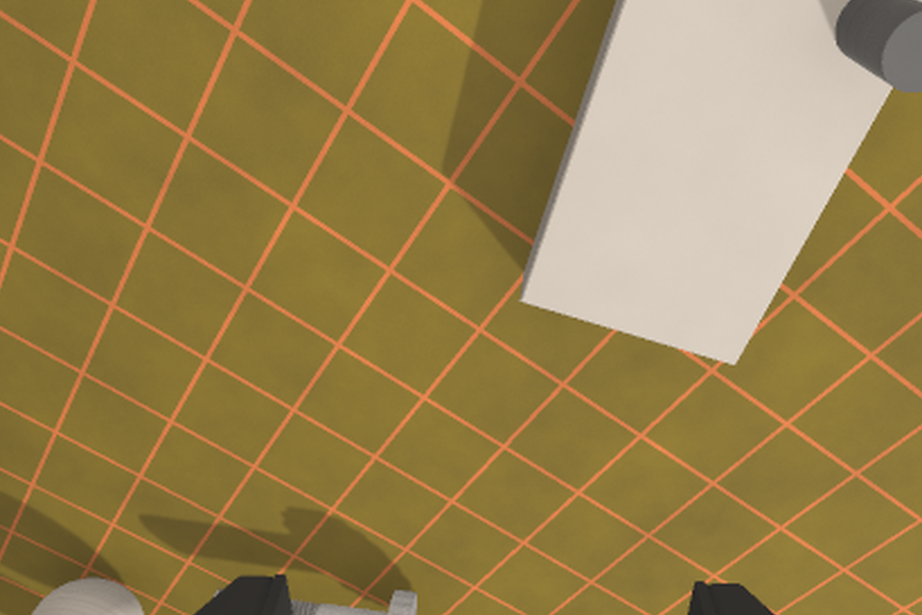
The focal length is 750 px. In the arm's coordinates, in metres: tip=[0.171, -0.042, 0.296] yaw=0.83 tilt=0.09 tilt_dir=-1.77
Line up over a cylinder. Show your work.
Cylinder: at (900, 39)
Going straight down, the gripper lands at: (537, 189)
Gap right in the picture ≈ 0.100 m
Gap up in the picture ≈ 0.073 m
Picture right, in the arm's axes = (cos(yaw), sin(yaw)) = (cos(0.83), sin(0.83)) = (0.675, 0.738)
Picture up, in the arm's axes = (-sin(yaw), cos(yaw)) = (-0.738, 0.675)
Move = gap right × picture right + gap up × picture up = 0.100 × (0.675, 0.738) + 0.073 × (-0.738, 0.675) = (0.014, 0.123) m
Target = tip + move = (0.171, -0.042) + (0.014, 0.123) = (0.185, 0.081) m
Length of the move = √(0.014² + 0.123²) = 0.124 m
Lined up to begin with (within 0.02 m)? 0.124 ≥ 0.02, so no
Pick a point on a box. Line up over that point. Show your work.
Box: at (706, 149)
Going straight down, the gripper lands at: (537, 189)
Gap right in the picture ≈ 0.062 m
Gap up in the picture ≈ 0.027 m
Picture right, in the arm's axes = (cos(yaw), sin(yaw)) = (cos(0.83), sin(0.83)) = (0.675, 0.738)
Picture up, in the arm's axes = (-sin(yaw), cos(yaw)) = (-0.738, 0.675)
Move = gap right × picture right + gap up × picture up = 0.062 × (0.675, 0.738) + 0.027 × (-0.738, 0.675) = (0.022, 0.064) m
Target = tip + move = (0.171, -0.042) + (0.022, 0.064) = (0.193, 0.022) m
Length of the move = √(0.022² + 0.064²) = 0.068 m
Lined up to begin with (within 0.02 m)? 0.068 ≥ 0.02, so no
